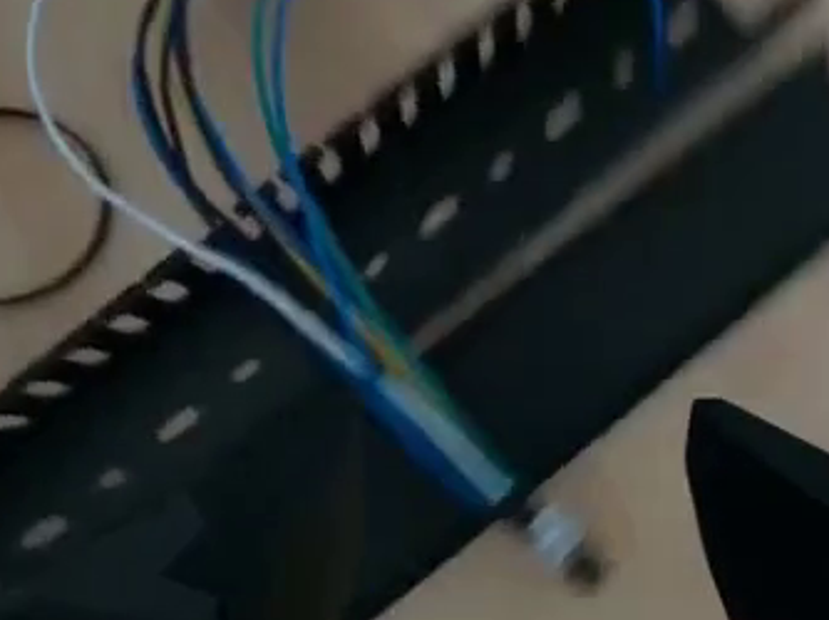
Figure out the distance from the fingertips to the black slotted strip near <470, 269>. (Unit: centimetres)
14.0 cm.
